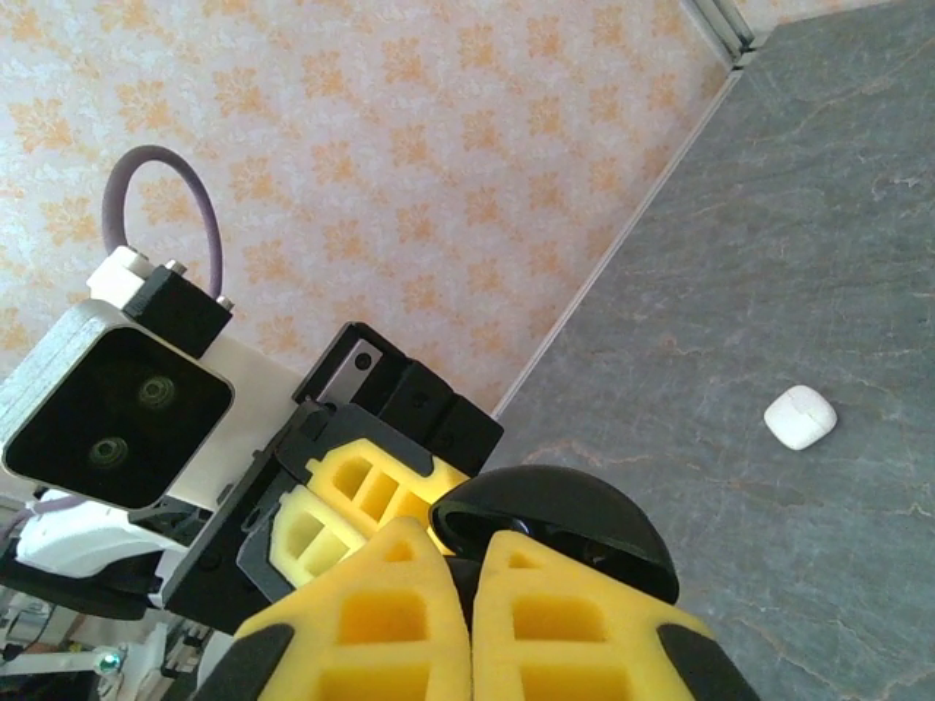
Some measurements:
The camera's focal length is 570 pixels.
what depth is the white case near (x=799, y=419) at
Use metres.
0.436 metres

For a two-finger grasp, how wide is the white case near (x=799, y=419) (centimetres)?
4.6 centimetres

